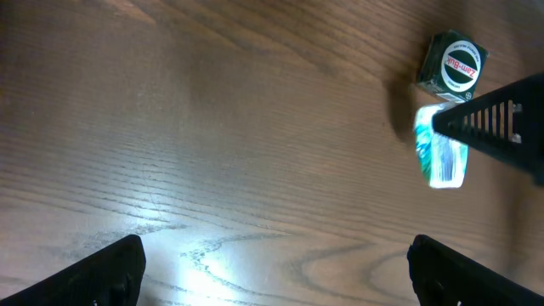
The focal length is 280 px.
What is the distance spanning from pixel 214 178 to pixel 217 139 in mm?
39

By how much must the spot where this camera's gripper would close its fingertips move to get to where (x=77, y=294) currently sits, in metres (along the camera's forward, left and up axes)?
(-0.027, 0.048, -0.002)

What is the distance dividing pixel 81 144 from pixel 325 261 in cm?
28.1

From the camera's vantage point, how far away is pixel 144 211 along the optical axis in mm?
265

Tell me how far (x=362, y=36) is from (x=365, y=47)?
0.040ft

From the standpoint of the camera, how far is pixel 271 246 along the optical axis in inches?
12.00

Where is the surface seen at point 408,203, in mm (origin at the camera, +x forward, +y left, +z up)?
(346, -169, -62)

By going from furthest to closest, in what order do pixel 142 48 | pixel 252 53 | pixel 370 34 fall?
1. pixel 370 34
2. pixel 252 53
3. pixel 142 48

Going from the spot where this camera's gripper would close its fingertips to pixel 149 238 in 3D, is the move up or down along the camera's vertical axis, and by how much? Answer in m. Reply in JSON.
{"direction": "down", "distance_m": 0.049}

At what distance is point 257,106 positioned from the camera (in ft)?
0.919

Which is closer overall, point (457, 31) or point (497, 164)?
point (457, 31)

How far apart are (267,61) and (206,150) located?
0.352 feet

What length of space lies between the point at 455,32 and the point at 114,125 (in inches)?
14.40

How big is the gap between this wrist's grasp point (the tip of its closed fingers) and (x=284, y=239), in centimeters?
22.1

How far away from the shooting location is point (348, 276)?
337 mm

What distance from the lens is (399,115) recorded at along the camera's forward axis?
1.068 ft

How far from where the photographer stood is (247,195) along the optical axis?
0.951ft

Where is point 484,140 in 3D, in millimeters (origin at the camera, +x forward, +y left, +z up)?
(208, -159, 10)

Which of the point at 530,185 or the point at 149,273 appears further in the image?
the point at 530,185

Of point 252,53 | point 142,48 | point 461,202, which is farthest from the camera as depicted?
point 461,202

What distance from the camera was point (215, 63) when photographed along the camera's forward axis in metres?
0.264

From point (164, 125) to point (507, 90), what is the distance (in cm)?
27.2

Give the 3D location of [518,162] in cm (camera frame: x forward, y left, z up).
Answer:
(18.6, -16.6, -0.6)

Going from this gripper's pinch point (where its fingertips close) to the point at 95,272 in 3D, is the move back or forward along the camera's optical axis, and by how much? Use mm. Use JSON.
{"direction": "back", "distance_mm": 21}

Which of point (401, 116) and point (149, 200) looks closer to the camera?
point (149, 200)

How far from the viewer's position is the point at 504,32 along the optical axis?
0.351 m

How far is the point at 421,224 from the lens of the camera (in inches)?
14.02
